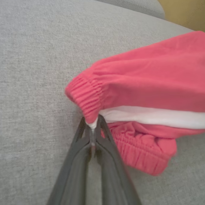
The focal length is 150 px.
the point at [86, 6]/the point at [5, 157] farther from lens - The point at [86, 6]
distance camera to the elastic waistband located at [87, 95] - 9.1 centimeters
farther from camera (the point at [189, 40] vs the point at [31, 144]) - The point at [189, 40]
